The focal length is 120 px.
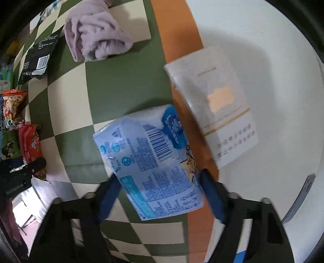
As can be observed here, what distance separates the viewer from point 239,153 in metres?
0.113

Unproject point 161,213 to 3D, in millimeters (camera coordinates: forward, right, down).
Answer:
(92, 0, 64)

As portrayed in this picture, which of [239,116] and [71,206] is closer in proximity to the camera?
[71,206]

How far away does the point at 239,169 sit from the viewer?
0.121 m

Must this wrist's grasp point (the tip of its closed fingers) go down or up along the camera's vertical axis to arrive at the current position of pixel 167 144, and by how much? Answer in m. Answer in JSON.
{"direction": "up", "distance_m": 0.031}

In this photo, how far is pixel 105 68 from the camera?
100mm

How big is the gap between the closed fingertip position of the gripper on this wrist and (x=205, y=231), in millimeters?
145

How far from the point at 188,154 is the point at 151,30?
0.120 metres

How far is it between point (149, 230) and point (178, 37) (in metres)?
0.252

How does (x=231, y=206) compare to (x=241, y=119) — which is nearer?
(x=231, y=206)

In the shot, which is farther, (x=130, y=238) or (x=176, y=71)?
(x=130, y=238)

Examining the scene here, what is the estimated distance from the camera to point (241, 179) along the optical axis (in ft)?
0.409

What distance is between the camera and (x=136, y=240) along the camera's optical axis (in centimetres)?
17.0

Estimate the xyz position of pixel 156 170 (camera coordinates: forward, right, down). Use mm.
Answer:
(83, -3, 23)

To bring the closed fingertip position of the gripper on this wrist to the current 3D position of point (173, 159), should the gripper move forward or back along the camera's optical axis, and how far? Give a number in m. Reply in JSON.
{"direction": "back", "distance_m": 0.046}

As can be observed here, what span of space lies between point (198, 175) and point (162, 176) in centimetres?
3.3

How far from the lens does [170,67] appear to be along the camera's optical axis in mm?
94

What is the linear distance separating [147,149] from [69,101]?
0.111 meters

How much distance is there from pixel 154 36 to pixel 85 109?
0.331ft

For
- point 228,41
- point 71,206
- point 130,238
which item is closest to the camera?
point 71,206

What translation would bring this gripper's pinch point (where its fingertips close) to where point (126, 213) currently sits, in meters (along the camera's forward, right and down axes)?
(0.018, -0.049, 0.070)

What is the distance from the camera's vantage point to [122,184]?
0.287 feet

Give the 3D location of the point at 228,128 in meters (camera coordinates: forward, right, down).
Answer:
(0.107, 0.065, -0.009)

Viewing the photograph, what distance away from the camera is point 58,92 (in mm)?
107

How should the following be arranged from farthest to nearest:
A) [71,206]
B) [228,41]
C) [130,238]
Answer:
1. [130,238]
2. [228,41]
3. [71,206]

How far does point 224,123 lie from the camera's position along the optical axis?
106mm

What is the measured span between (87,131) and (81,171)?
2.26 inches
